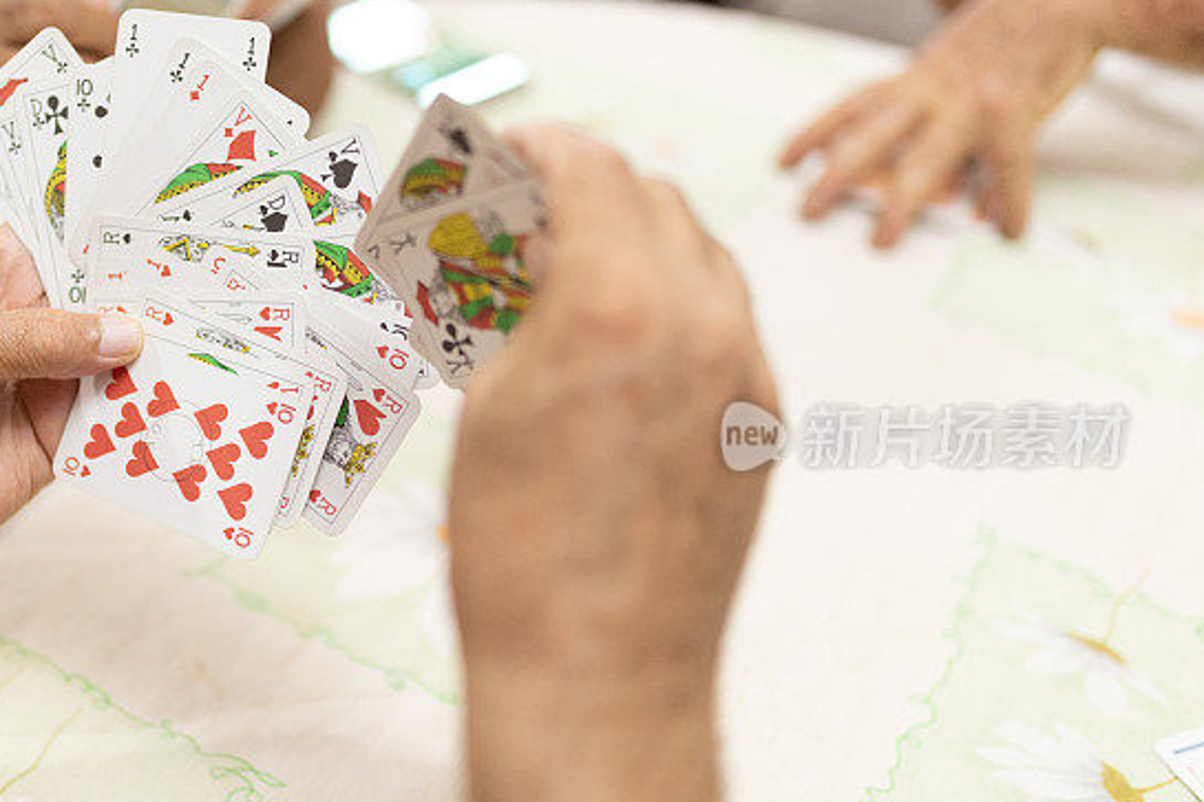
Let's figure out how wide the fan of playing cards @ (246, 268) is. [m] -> Measured across, the fan of playing cards @ (246, 268) comes to 0.180 m.
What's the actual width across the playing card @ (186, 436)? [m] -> The span of the playing card @ (186, 436) from edge to edge is 0.062 m.
